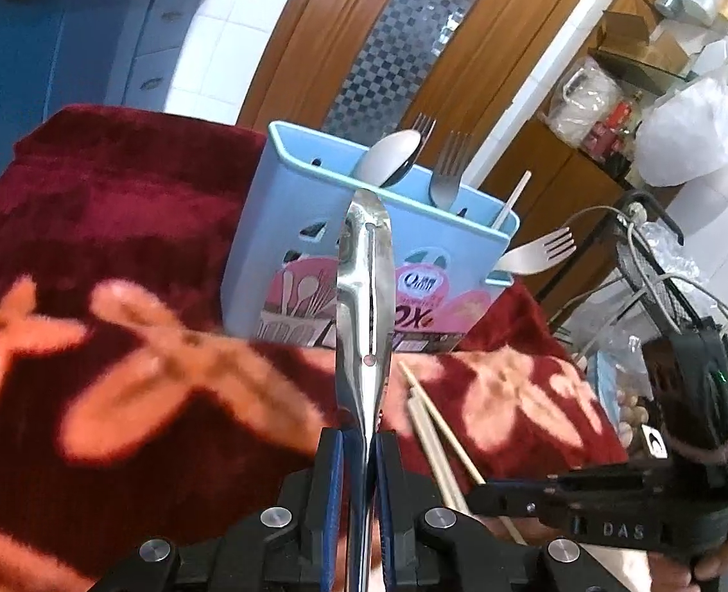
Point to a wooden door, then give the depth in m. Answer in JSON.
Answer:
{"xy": [423, 8], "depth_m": 1.090}

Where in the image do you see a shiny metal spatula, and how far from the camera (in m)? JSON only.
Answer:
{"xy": [365, 310], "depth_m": 0.129}

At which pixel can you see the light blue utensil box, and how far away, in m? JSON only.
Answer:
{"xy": [307, 233], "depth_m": 0.191}

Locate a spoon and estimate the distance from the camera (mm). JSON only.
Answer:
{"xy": [391, 156], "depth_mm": 213}

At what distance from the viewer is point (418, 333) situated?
0.901 ft

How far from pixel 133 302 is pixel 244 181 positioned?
0.583 feet

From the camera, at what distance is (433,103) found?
4.315ft

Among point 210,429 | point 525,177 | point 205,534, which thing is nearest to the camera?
point 205,534

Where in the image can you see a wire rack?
[660, 284]

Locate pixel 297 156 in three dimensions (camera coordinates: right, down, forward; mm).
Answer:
(-38, -82, 218)

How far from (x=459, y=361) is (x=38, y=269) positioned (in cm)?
30.9

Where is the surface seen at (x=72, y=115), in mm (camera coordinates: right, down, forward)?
(-319, -212, 318)

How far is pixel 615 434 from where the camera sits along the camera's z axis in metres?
0.341

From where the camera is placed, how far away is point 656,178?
0.605 meters

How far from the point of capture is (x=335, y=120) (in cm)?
135.7

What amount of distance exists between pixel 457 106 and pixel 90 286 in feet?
4.621

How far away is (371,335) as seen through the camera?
0.127 m

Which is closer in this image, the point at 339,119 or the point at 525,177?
the point at 525,177

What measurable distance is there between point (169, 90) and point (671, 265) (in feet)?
5.087

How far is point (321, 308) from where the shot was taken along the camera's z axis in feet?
0.743

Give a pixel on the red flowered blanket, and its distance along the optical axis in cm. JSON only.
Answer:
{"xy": [70, 259], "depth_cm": 20.6}

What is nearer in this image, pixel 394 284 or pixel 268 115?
pixel 394 284

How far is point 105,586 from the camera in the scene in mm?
46
